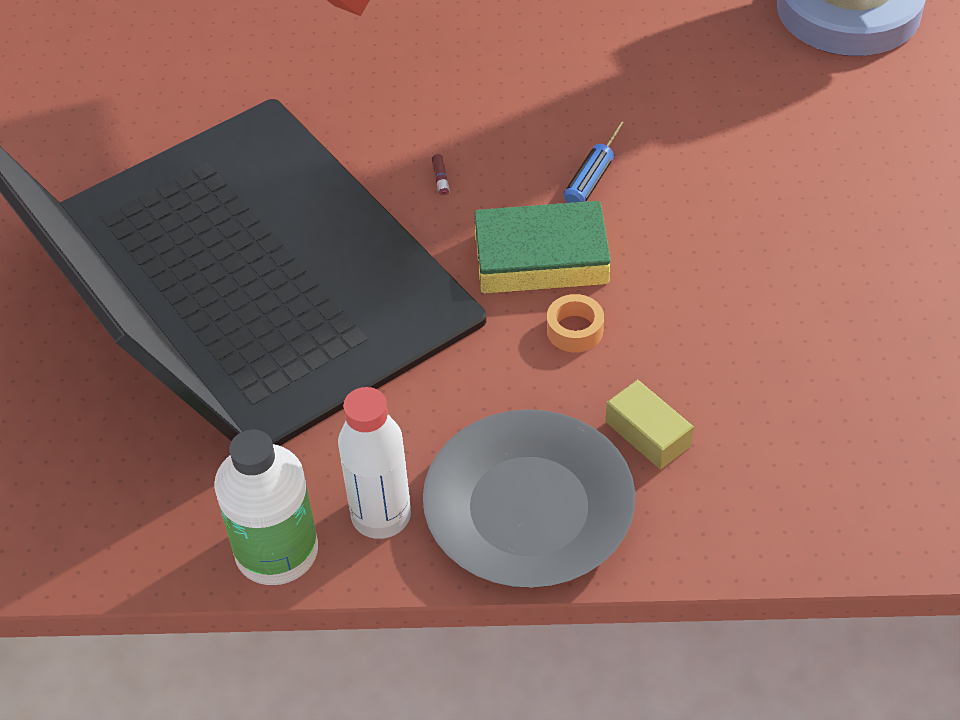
In this image, the depth of the battery at (440, 175) is roughly 1.42 m.
From where the picture was taken, the screwdriver at (590, 172) is about 1.40 m away.
Looking at the spot at pixel (212, 199) and the block at (649, 424), the one further back is the spot at pixel (212, 199).
The spot at pixel (401, 106) lies at roughly 1.49 m from the camera.
Between the spot at pixel (590, 461) and the spot at pixel (456, 630), the one that lies farther from the camera is the spot at pixel (456, 630).
The spot at pixel (204, 321) has a depth from the camera of 1.31 m.
From the viewpoint of this photo, the spot at pixel (349, 397) is 1.10 m away.
